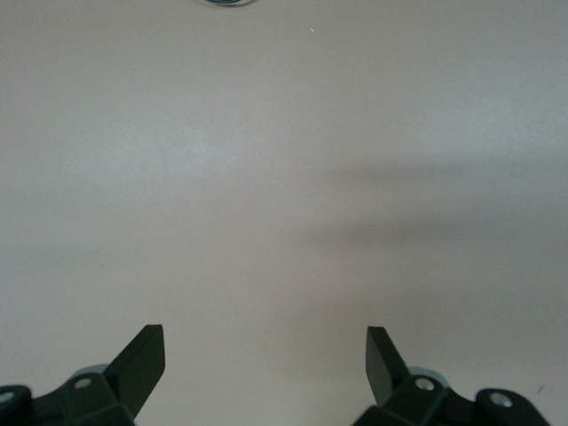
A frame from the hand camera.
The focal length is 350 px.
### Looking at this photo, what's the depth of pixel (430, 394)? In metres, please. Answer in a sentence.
In camera coordinates, pixel (430, 394) has a depth of 0.09 m.

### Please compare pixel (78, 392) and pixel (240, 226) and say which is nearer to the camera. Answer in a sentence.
Between pixel (78, 392) and pixel (240, 226), the one more in the foreground is pixel (78, 392).

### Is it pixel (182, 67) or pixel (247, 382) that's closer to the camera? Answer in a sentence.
In this photo, of pixel (182, 67) and pixel (247, 382), the one closer to the camera is pixel (182, 67).

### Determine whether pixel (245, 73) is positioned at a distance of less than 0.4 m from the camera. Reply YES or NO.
NO.

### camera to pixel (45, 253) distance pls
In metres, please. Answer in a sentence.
The distance between the lens and pixel (45, 253) is 0.57 m.

